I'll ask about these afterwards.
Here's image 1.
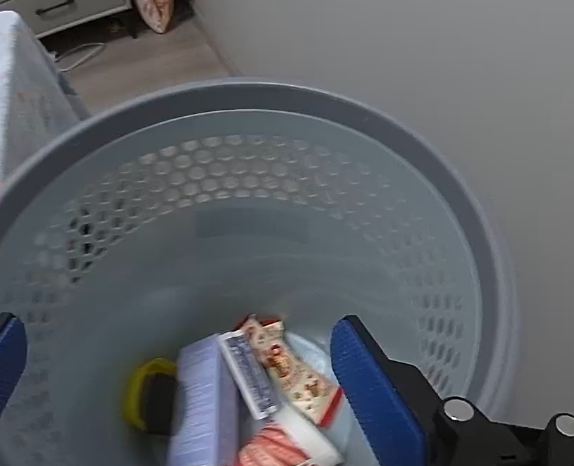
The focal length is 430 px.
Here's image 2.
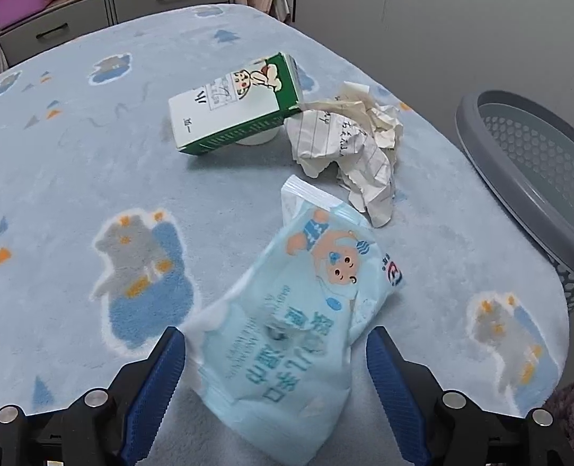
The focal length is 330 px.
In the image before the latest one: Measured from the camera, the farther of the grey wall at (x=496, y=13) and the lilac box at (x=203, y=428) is the lilac box.
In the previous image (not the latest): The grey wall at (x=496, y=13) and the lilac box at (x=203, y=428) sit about 374 millimeters from each other.
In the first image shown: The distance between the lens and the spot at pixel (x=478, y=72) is 306 millimeters.
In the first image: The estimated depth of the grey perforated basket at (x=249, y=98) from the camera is 251 millimeters.
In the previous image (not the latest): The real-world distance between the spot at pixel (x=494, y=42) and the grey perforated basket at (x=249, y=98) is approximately 193 millimeters.
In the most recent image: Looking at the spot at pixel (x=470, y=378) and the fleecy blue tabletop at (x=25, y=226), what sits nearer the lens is the spot at pixel (x=470, y=378).
